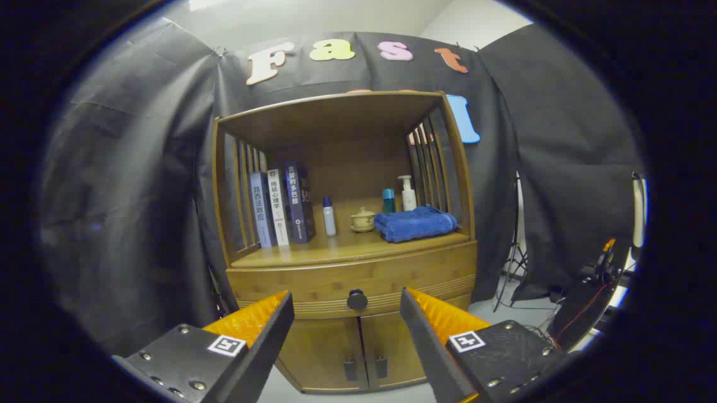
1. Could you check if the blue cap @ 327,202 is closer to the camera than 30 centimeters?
No.
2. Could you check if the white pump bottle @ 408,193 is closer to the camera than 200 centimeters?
Yes.
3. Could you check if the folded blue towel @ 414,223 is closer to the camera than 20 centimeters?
No.
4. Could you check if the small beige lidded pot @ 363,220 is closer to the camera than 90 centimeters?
Yes.
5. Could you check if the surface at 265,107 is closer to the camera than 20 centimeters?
No.
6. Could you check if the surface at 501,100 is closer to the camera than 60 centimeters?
No.
